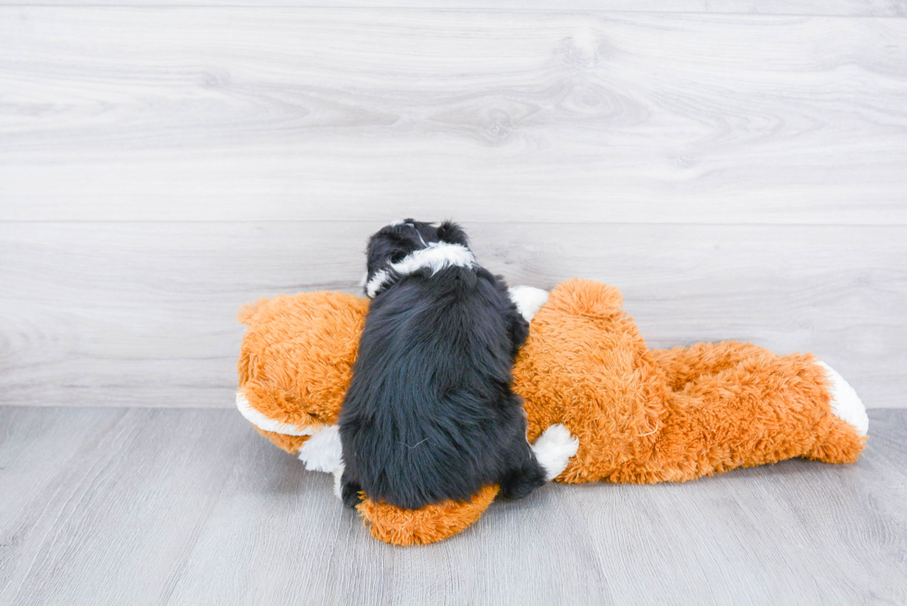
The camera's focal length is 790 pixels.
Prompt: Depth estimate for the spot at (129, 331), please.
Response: That's 98.3 centimetres.

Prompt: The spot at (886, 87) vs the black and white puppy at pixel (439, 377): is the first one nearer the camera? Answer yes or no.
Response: No.

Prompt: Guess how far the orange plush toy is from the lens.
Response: Maybe 82.1 centimetres.

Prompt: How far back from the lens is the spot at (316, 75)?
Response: That's 89.8 centimetres.

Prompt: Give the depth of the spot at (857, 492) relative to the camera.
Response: It's roughly 83.6 centimetres from the lens.

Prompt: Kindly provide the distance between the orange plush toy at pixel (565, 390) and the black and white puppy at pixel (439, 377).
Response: roughly 16.2 centimetres

